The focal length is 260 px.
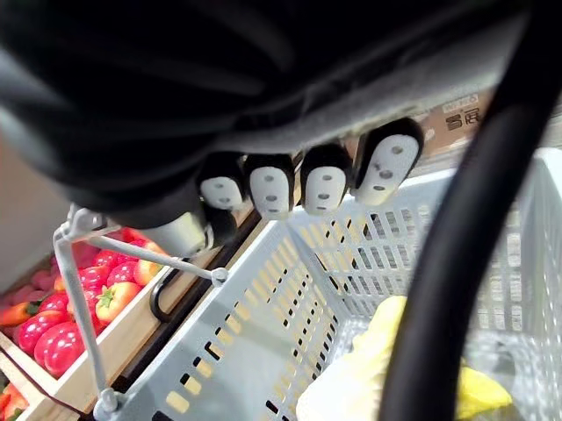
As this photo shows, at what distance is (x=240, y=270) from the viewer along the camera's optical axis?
26.4 centimetres

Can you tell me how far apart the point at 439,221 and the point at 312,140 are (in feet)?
0.11

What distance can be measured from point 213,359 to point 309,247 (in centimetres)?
16.4

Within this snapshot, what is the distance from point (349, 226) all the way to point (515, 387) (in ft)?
0.65

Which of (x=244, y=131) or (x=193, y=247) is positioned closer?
(x=244, y=131)

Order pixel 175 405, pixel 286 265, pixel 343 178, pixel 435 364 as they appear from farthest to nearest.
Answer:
1. pixel 286 265
2. pixel 175 405
3. pixel 343 178
4. pixel 435 364

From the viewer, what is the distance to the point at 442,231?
0.05 m

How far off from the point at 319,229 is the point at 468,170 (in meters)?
0.26

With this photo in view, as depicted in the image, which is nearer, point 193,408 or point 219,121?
point 219,121

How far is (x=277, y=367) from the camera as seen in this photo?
274mm

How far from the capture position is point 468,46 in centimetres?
4.8

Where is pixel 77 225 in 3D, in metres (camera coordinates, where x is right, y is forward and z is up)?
(-0.118, 0.160, -0.003)

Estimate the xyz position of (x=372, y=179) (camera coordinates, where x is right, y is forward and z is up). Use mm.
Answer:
(34, 91, 14)

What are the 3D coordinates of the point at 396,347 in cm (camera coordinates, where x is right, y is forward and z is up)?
(2.6, 5.6, -2.7)

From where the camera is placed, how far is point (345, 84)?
57 mm

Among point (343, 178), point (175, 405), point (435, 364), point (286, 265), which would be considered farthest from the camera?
point (286, 265)

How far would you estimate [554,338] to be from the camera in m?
0.17

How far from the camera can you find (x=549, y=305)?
180 millimetres

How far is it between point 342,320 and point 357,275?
0.262 ft

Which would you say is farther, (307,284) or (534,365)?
(307,284)

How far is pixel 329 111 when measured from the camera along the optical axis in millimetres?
61

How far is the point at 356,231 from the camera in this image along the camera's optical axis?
289 millimetres

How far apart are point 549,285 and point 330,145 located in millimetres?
203
